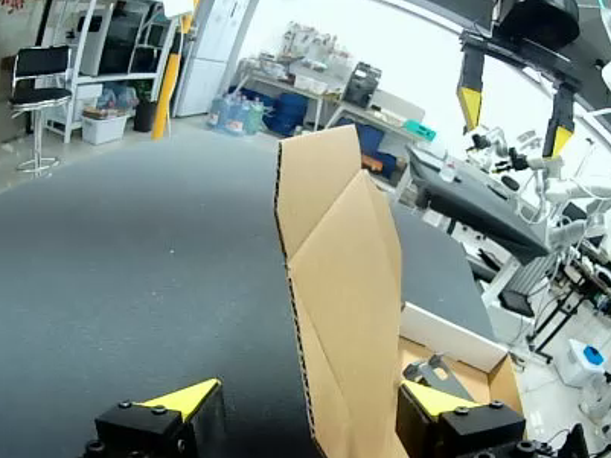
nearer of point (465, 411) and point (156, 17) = point (465, 411)
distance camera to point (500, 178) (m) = 3.82
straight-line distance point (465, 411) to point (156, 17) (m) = 4.00
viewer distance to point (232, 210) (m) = 0.43
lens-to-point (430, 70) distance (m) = 4.10
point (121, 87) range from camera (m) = 2.60
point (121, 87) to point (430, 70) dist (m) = 4.01
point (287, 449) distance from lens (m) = 0.17
